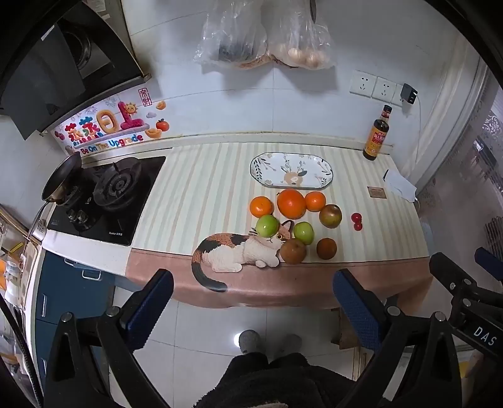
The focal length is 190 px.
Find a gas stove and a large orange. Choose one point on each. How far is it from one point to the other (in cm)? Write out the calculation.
Gas stove: at (105, 200), depth ~ 59.2 cm
Large orange: at (290, 201), depth ~ 51.0 cm
Difference in the image plane ~ 67.6 cm
Depth difference = 59.2 - 51.0 = 8.2 cm
Distance = sqrt(difference in the image plane**2 + depth difference**2) = sqrt(67.6**2 + 8.2**2) = 68.1 cm
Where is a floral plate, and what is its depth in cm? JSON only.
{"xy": [283, 170], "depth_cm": 64.0}
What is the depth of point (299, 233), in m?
0.48
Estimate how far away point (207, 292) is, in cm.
46.8
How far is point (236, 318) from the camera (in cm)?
108.9
